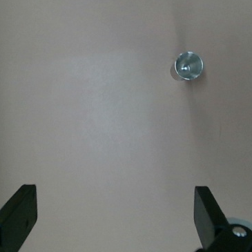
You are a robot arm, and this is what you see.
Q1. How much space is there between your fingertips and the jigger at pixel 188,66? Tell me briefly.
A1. About 0.416 m from the jigger at pixel 188,66.

